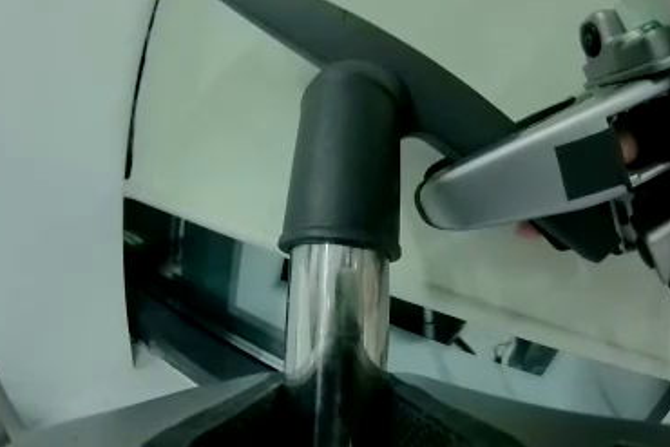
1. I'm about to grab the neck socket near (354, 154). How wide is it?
0.037 m.
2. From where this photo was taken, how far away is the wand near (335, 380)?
0.079 m.
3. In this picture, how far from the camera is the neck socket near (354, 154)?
0.087 m.
